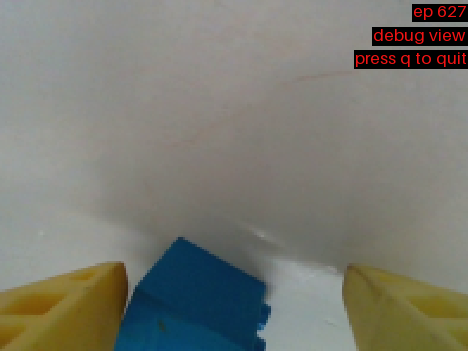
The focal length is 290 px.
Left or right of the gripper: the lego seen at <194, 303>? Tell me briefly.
Easy: left.
